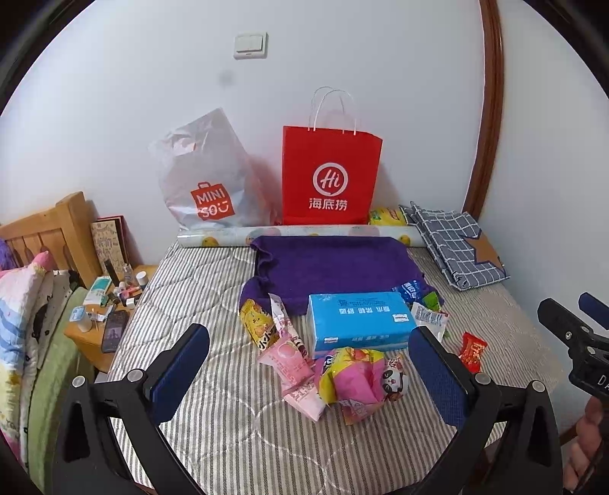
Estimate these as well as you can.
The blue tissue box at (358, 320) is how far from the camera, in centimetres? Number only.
31.3
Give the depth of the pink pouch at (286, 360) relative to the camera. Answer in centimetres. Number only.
28.0
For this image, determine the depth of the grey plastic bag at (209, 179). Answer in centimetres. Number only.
45.3
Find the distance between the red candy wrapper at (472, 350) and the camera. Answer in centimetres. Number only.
30.1
